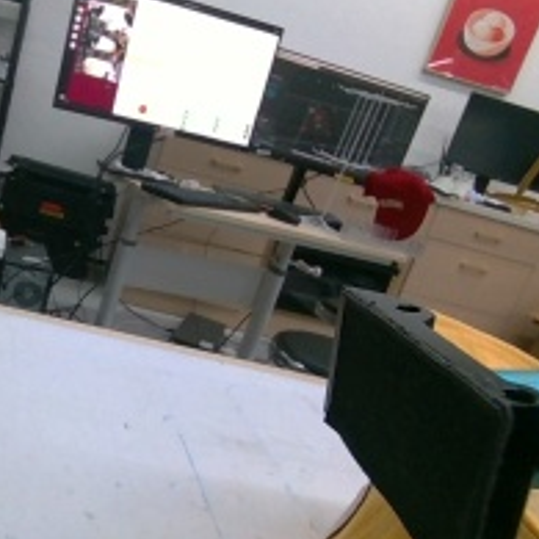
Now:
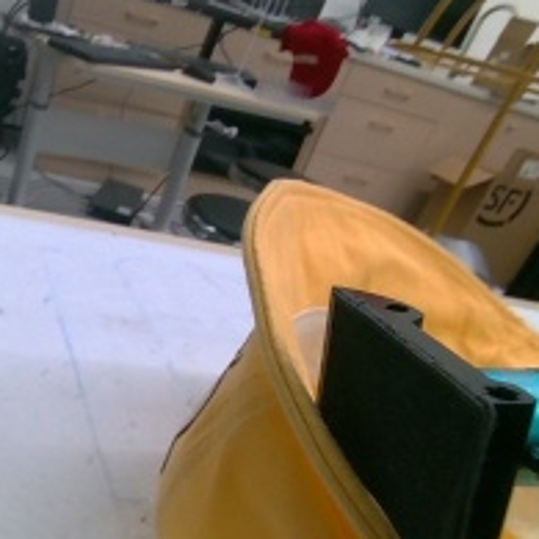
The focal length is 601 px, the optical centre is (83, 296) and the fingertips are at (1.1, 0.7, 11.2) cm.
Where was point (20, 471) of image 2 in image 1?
out of view
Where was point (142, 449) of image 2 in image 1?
out of view
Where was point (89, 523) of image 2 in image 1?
out of view
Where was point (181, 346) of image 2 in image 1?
[297, 470]
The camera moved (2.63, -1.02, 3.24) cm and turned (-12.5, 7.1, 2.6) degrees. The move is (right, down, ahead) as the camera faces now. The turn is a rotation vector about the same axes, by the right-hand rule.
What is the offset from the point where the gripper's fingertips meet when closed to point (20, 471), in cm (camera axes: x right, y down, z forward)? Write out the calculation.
Same point in image 1: out of view, so can't triangulate
Depth ≈ 21.9 cm
Right of the camera = (x − centre x) × depth / focal length = (20 − 83) × 21.9 / 601 = -2.3 cm
Down from the camera = (y − centre y) × depth / focal length = (471 − 296) × 21.9 / 601 = 6.4 cm
Offset = (right, down, depth) − fingertips = (-2.3, 6.4, 21.9) − (1.1, 0.7, 11.2) = (-3.4, 5.7, 10.7) cm
Would the fingertips close on that exact spot? no
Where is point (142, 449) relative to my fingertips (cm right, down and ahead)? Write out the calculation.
Same point in image 1: out of view, so can't triangulate
Depth ≈ 24.6 cm
Right of the camera = (x − centre x) × depth / focal length = (142 − 83) × 24.6 / 601 = 2.4 cm
Down from the camera = (y − centre y) × depth / focal length = (449 − 296) × 24.6 / 601 = 6.3 cm
Offset = (right, down, depth) − fingertips = (2.4, 6.3, 24.6) − (1.1, 0.7, 11.2) = (1.3, 5.6, 13.4) cm
Would the fingertips close on that exact spot? no
